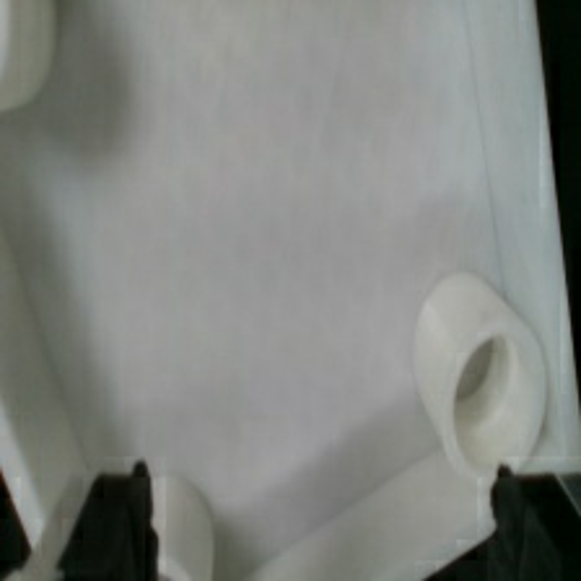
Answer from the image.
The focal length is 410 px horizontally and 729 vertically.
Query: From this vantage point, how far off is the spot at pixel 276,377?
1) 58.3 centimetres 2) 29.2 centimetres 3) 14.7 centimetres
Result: 3
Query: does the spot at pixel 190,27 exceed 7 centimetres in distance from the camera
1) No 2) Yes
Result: 2
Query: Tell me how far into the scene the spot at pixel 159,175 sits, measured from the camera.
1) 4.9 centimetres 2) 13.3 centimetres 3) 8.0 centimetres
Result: 2
